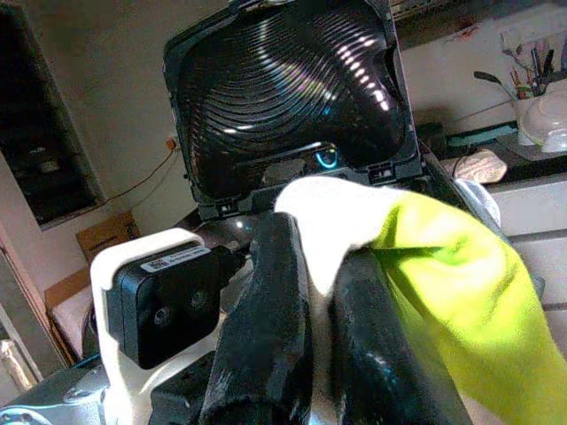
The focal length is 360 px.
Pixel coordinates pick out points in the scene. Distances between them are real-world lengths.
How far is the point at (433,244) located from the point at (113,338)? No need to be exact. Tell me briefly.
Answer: About 12 centimeters apart.
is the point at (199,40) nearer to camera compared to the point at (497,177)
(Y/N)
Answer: Y.
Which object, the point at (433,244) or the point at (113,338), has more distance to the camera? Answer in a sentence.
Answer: The point at (113,338) is more distant.
